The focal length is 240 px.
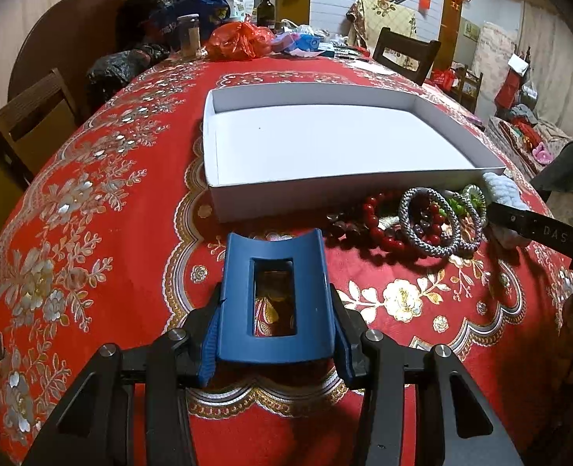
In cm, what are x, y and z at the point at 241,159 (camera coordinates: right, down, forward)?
(-4.1, -6.7, 21.1)

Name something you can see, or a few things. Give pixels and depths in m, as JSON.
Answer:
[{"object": "blue hair clip", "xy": [275, 298], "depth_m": 0.131}]

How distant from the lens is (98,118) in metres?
0.325

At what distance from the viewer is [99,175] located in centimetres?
20.2

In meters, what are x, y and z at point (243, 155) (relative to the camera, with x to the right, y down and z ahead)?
(-0.040, -0.073, 0.215)

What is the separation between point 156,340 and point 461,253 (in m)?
0.207

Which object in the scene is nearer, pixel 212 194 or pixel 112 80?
pixel 212 194

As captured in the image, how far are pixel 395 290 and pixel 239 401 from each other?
0.357ft

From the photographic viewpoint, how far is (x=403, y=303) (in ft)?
0.427

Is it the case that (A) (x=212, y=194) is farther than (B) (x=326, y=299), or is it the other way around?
(A) (x=212, y=194)

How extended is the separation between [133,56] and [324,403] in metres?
1.125

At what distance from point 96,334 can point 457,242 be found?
251 millimetres

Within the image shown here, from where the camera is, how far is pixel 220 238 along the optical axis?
155 mm

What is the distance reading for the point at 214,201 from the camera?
0.145m

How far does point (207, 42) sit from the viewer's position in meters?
0.597

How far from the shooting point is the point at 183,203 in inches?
6.88

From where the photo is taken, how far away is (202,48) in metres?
0.606

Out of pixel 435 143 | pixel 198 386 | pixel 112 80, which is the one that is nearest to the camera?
pixel 198 386
